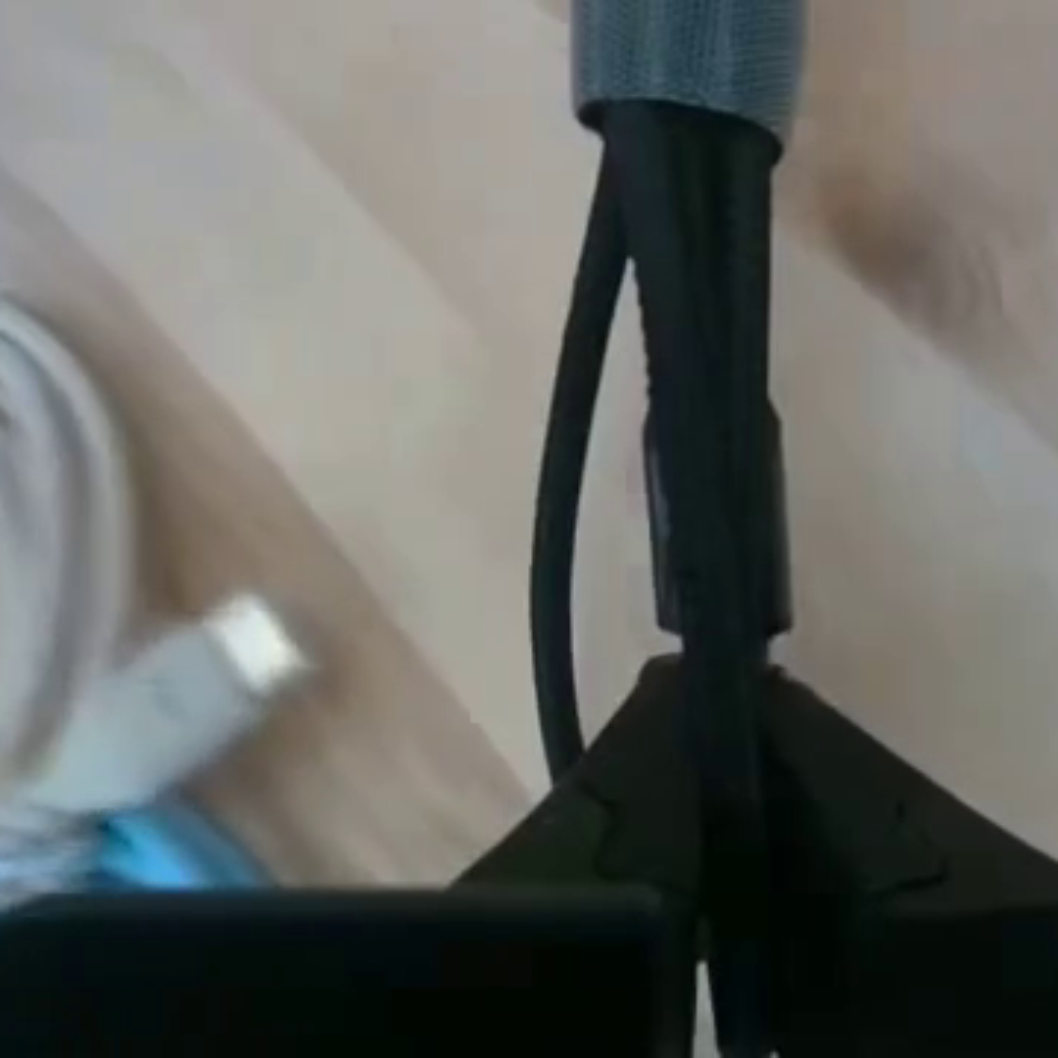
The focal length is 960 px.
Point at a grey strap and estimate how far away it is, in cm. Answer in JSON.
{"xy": [686, 57], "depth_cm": 8.0}
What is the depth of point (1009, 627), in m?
0.121
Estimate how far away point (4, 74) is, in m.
0.204
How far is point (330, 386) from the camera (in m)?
0.166
